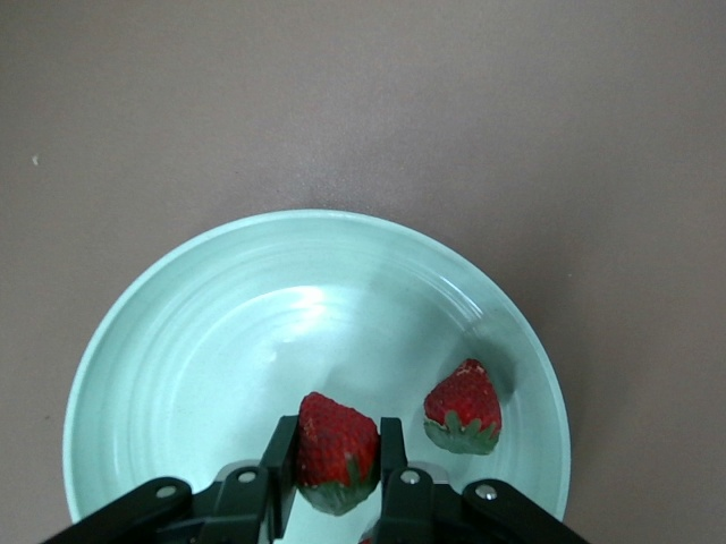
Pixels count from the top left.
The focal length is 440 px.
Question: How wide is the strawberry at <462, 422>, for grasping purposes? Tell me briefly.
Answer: The width across the strawberry at <462, 422> works out to 2.9 cm.

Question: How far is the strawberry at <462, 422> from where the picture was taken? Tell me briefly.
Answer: Seen from the camera, the strawberry at <462, 422> lies at a depth of 16.3 cm.

